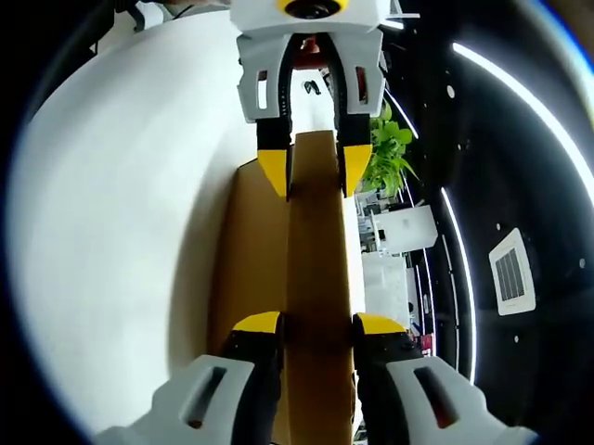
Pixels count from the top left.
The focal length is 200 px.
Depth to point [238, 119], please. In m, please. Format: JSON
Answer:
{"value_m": 0.254}
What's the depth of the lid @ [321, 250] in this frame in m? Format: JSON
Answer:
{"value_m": 0.127}
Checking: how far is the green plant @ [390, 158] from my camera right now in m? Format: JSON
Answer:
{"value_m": 0.643}
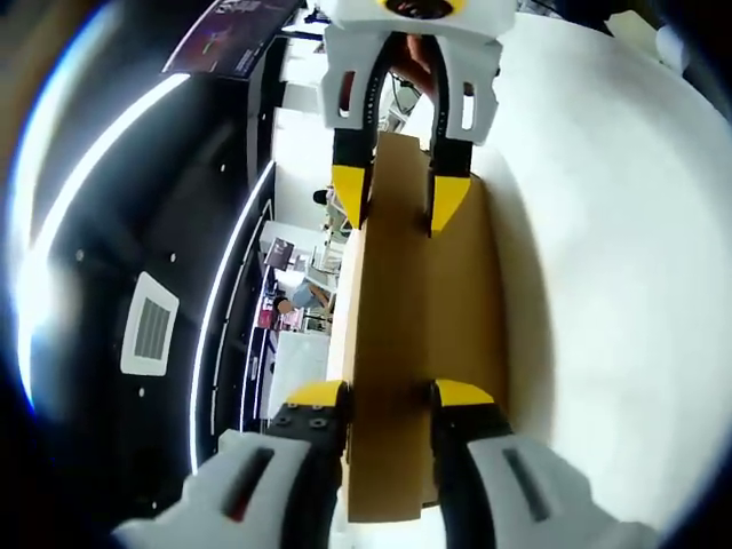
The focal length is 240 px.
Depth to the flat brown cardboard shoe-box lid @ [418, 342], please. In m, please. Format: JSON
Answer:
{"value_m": 0.129}
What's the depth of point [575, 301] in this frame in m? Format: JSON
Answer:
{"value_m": 0.114}
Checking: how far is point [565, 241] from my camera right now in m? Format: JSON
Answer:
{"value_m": 0.129}
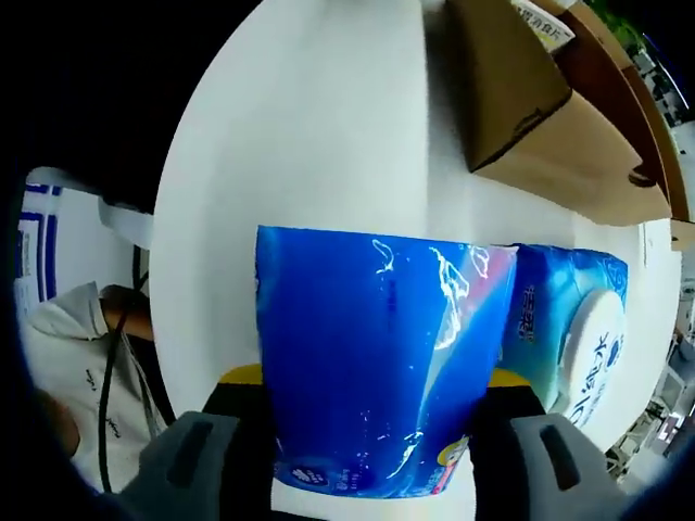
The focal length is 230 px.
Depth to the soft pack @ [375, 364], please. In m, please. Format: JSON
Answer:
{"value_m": 0.062}
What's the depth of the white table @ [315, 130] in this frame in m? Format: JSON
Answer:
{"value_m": 0.127}
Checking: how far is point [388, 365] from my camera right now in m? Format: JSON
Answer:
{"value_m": 0.062}
